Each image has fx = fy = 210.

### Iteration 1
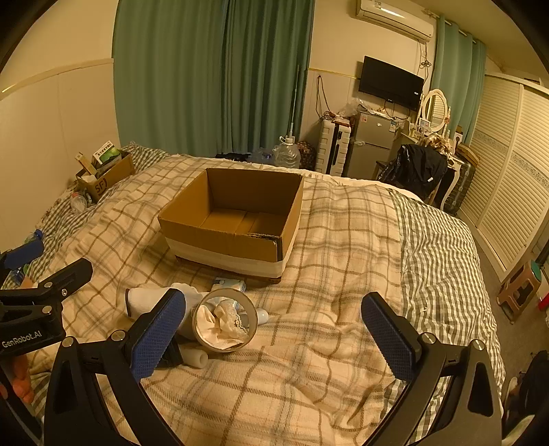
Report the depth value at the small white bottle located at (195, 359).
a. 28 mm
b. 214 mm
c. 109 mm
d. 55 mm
b. 214 mm
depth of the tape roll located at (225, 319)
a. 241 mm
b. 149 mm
a. 241 mm

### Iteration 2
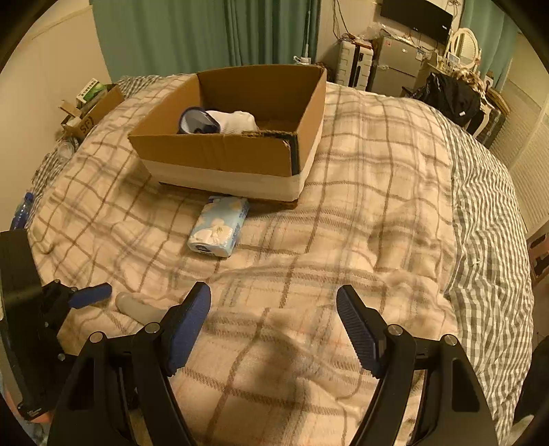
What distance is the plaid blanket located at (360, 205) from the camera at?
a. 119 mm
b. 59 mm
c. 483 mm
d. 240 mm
d. 240 mm
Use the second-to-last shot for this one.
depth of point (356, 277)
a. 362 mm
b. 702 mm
a. 362 mm
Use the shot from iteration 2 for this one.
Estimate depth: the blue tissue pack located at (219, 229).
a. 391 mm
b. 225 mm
b. 225 mm
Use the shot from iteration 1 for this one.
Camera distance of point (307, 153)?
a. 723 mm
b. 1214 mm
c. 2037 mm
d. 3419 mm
c. 2037 mm
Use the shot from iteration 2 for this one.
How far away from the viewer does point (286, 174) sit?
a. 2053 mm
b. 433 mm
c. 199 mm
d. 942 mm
c. 199 mm
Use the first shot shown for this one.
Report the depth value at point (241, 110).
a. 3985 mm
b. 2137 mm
b. 2137 mm
